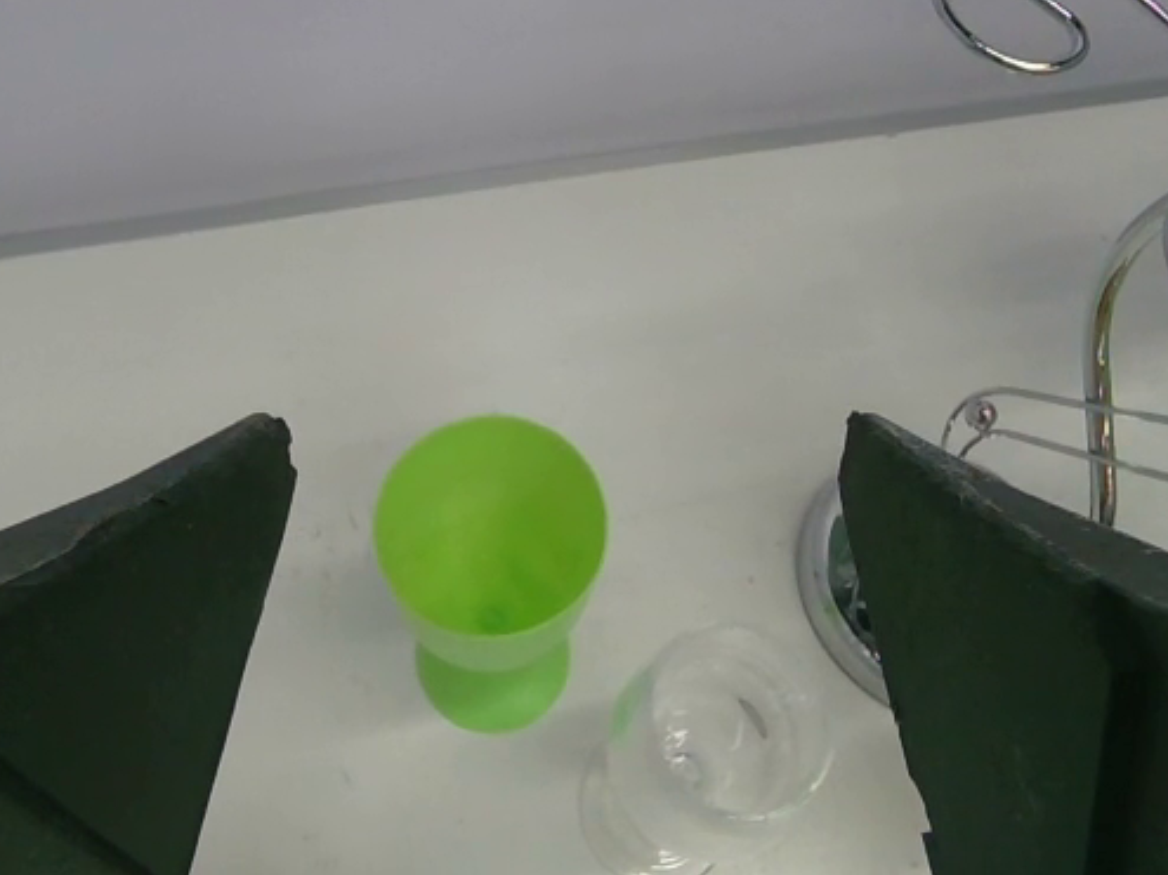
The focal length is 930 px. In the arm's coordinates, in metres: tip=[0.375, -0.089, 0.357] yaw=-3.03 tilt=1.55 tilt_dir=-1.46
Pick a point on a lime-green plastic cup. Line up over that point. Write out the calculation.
Lime-green plastic cup: pixel (489, 527)
Spot straight below the gripper: (513, 830)
Error right in the picture ≈ -0.017 m
Error up in the picture ≈ 0.097 m
Picture right, in the arm's axes = (cos(yaw), sin(yaw)) = (cos(-3.03), sin(-3.03)) = (-0.994, -0.111)
Picture up, in the arm's axes = (-sin(yaw), cos(yaw)) = (0.111, -0.994)
Move = error right * picture right + error up * picture up = -0.017 * (-0.994, -0.111) + 0.097 * (0.111, -0.994) = (0.028, -0.095) m
Goal = tip + move = (0.375, -0.089) + (0.028, -0.095) = (0.403, -0.184) m
Length of the move = sqrt(0.028^2 + (-0.095)^2) = 0.099 m
Already lined up (within 0.02 m)? 0.099 >= 0.02, so no
